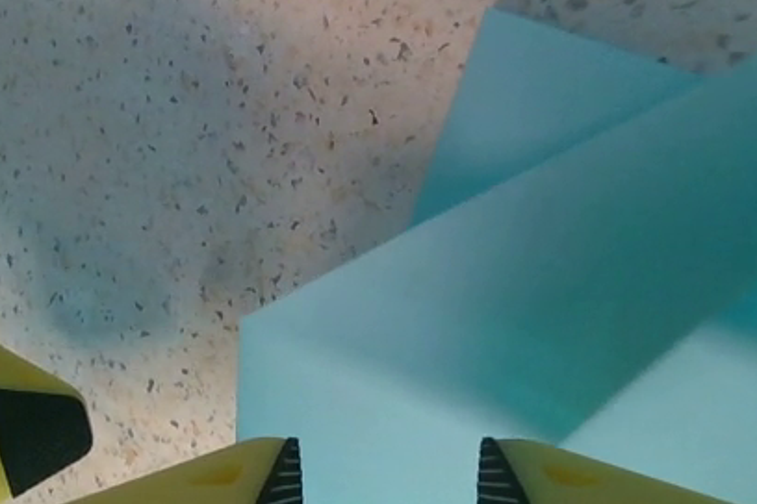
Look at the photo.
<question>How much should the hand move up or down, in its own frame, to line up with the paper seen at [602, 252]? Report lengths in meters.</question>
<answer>0.021 up</answer>
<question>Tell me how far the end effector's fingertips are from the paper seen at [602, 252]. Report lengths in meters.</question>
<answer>0.042</answer>
